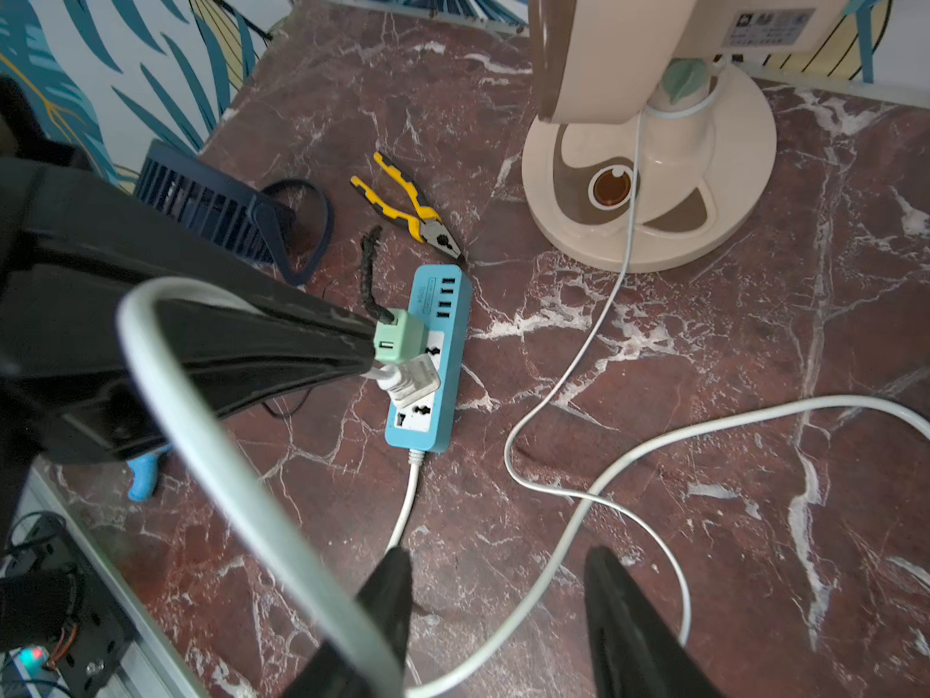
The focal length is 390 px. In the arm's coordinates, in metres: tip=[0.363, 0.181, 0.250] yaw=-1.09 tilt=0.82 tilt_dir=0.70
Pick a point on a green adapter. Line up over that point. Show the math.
Green adapter: pixel (398, 335)
Spot straight below the gripper: (567, 513)
Offset right in the picture ≈ -0.120 m
Offset up in the picture ≈ 0.124 m
Picture right, in the arm's axes = (cos(yaw), sin(yaw)) = (cos(-1.09), sin(-1.09)) = (0.462, -0.887)
Picture up, in the arm's axes = (-sin(yaw), cos(yaw)) = (0.887, 0.462)
Move = offset right × picture right + offset up × picture up = -0.120 × (0.462, -0.887) + 0.124 × (0.887, 0.462) = (0.055, 0.164) m
Target = tip + move = (0.363, 0.181) + (0.055, 0.164) = (0.418, 0.345) m
Length of the move = √(0.055² + 0.164²) = 0.173 m
Lined up before moving (within 0.02 m)? 0.173 ≥ 0.02, so no
